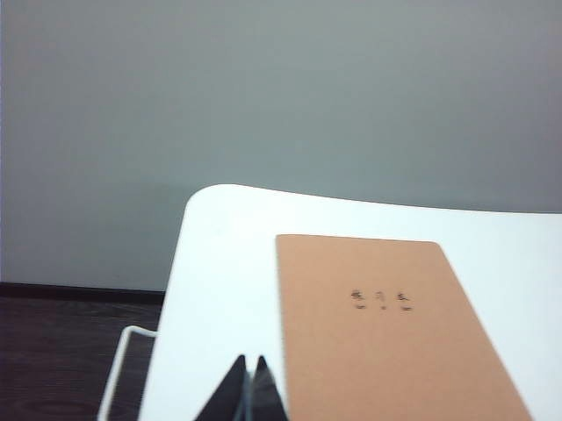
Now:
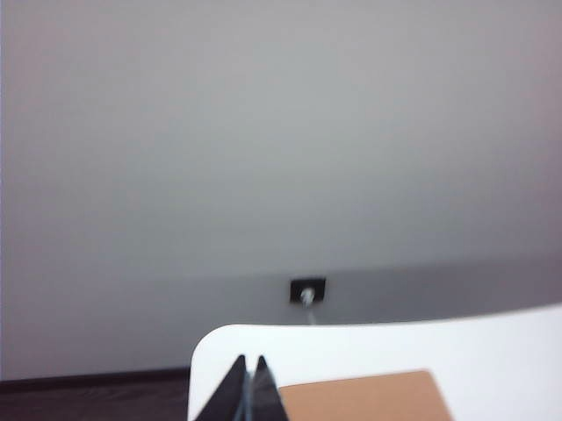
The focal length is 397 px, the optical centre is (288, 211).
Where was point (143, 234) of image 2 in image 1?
[143, 126]
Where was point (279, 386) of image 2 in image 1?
[276, 236]
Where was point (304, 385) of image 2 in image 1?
[302, 238]
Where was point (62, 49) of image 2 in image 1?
out of view
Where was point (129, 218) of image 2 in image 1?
[131, 105]
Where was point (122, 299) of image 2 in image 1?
[113, 202]
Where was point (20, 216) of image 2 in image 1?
[18, 84]
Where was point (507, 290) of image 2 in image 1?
hidden
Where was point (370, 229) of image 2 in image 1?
[379, 156]
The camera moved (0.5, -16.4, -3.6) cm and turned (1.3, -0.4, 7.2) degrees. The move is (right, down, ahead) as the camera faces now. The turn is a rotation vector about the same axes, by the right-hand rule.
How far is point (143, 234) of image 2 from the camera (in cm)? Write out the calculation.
In image 1: (143, 126)
Lens distortion: small
Corrected for the turn = (143, 126) rotated by (-1.3, 0.4, -7.2) degrees = (138, 154)
Shift in y = 154 - 234 = -80 px
Pixels from centre = 154 - 211 = -57 px
Depth = (focal length * move down - pixels from centre * move ahead) / shift = (397 * (-16.4) - (-57) * (-3.6)) / (-80) = (-6510.8 - 205.2) / (-80) = -6716 / (-80) = 84.0 cm
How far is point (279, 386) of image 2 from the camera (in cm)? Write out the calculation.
In image 1: (276, 236)
Lens distortion: small
Corrected for the turn = (276, 236) rotated by (-1.3, 0.4, -7.2) degrees = (283, 246)
Shift in y = 246 - 386 = -140 px
Pixels from centre = 246 - 211 = 35 px
Depth = (focal length * move down - pixels from centre * move ahead) / shift = (397 * (-16.4) - 35 * (-3.6)) / (-140) = (-6510.8 - (-126)) / (-140) = -6384.8 / (-140) = 45.6 cm
